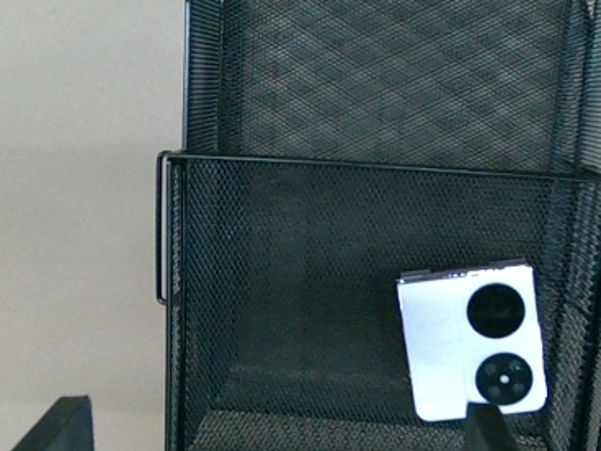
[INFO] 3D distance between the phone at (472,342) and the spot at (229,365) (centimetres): 23
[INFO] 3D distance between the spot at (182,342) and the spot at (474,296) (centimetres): 17
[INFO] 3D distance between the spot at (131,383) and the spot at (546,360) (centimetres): 33
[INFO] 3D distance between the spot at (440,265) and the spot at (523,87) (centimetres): 15
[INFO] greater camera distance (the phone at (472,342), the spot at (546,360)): spot at (546,360)
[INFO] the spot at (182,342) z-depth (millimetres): 382
